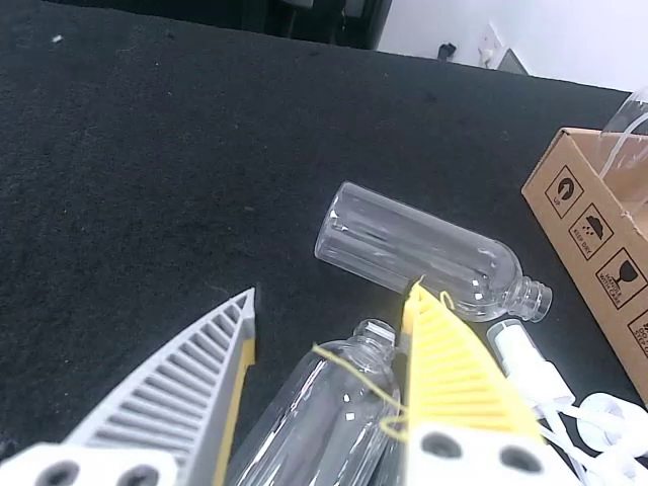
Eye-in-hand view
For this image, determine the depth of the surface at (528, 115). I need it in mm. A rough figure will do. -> approx. 404 mm
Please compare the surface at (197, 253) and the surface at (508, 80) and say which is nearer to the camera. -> the surface at (197, 253)
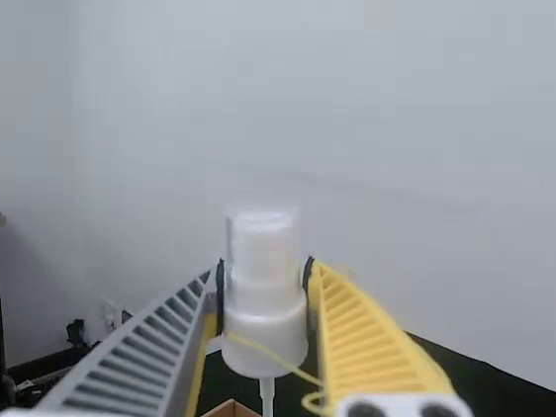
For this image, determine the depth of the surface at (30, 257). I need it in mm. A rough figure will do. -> approx. 1556 mm
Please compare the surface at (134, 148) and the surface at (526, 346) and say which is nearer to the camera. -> the surface at (526, 346)
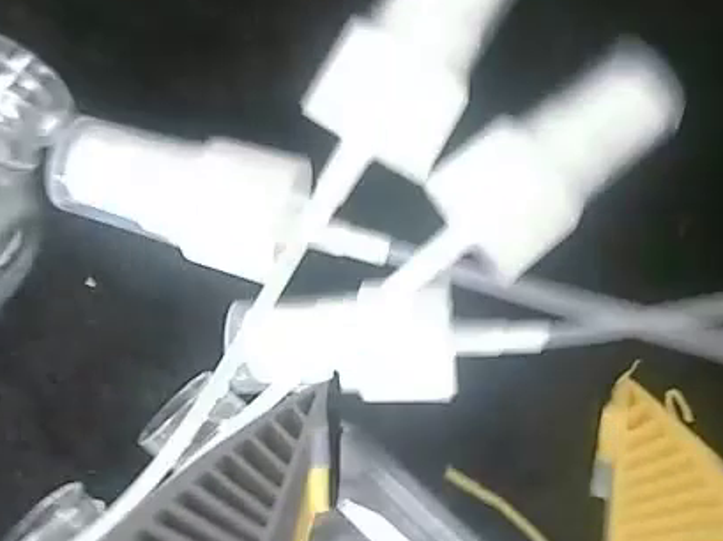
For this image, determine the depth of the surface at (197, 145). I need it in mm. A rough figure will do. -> approx. 145 mm
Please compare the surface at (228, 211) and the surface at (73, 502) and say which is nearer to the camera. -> the surface at (228, 211)
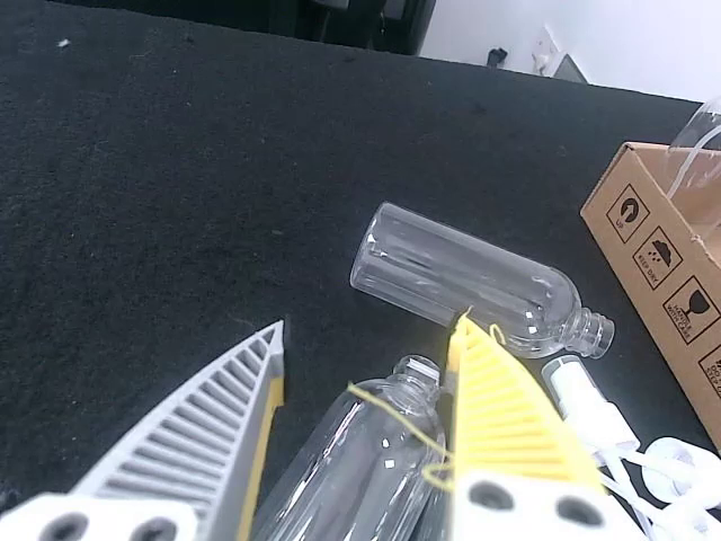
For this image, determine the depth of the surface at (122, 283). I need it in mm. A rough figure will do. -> approx. 233 mm
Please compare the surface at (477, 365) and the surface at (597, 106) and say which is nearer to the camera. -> the surface at (477, 365)
